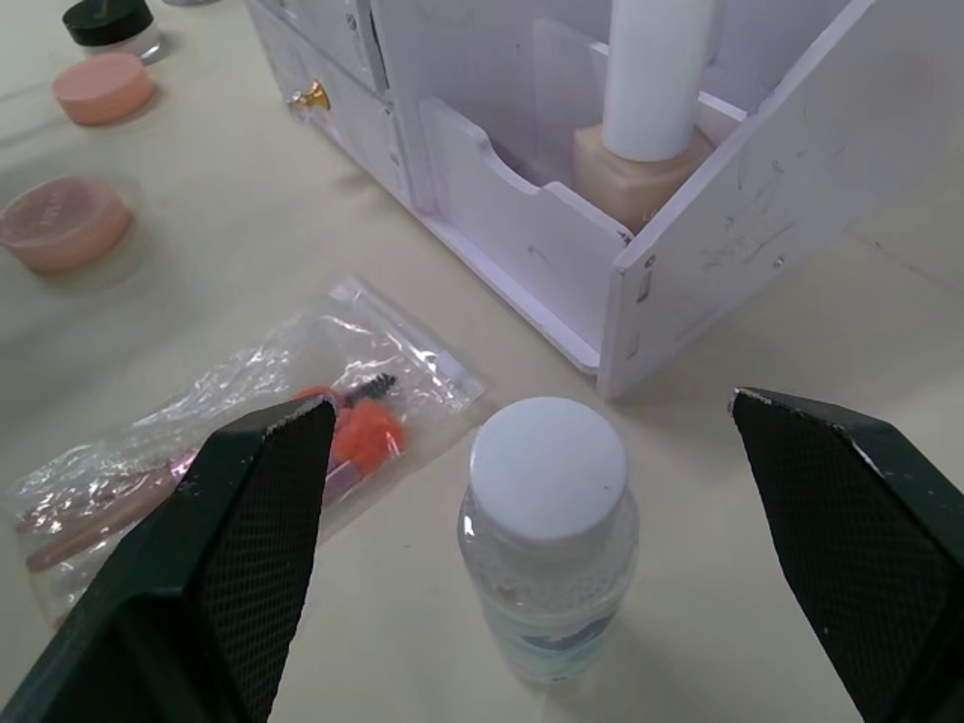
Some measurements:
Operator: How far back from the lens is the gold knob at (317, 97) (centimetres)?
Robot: 27.4 centimetres
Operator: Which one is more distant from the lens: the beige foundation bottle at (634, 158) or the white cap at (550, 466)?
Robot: the beige foundation bottle
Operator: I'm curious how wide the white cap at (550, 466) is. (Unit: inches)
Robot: 0.9 inches
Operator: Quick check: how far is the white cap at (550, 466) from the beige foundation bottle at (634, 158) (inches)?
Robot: 4.1 inches
